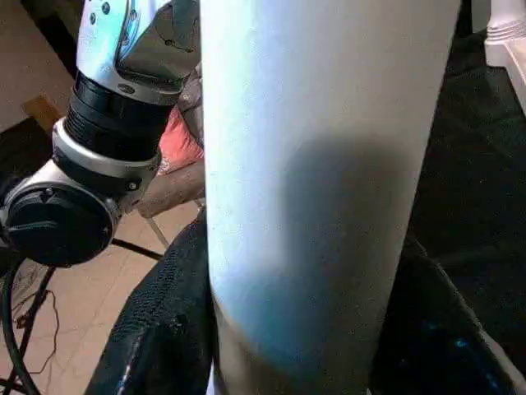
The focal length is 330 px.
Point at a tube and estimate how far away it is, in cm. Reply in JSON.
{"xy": [320, 90], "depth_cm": 4.8}
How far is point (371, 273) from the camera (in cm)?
6.4
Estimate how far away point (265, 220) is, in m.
0.059
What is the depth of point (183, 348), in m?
0.066
